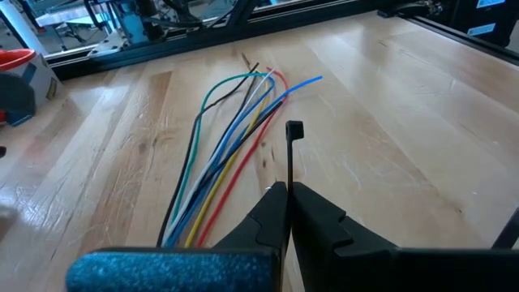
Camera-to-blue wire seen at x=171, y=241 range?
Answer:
approximately 146 millimeters
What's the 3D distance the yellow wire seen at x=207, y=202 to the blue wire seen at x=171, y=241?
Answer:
approximately 30 millimeters
